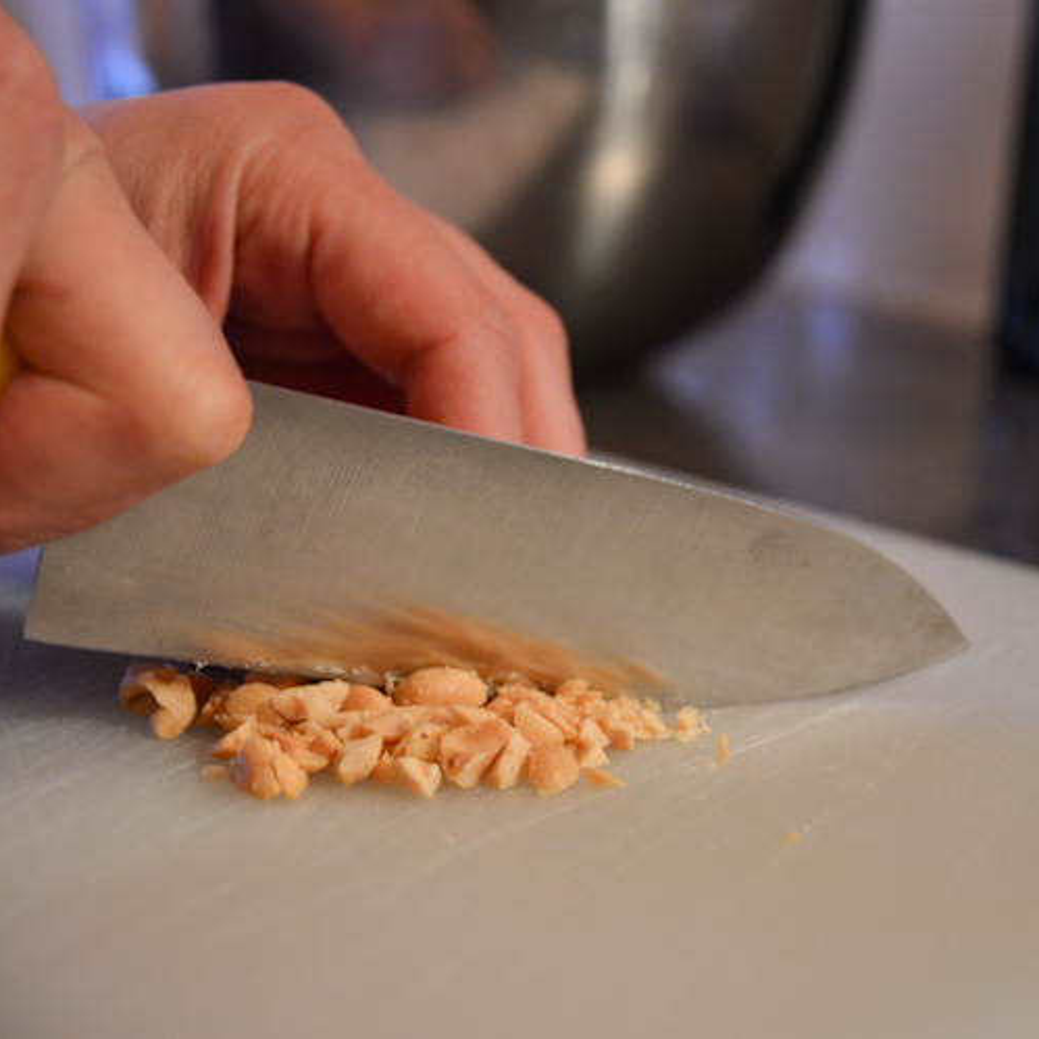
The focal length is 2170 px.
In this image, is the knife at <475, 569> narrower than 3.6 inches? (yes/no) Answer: Yes
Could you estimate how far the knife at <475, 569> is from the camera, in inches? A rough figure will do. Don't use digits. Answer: Fifteen inches
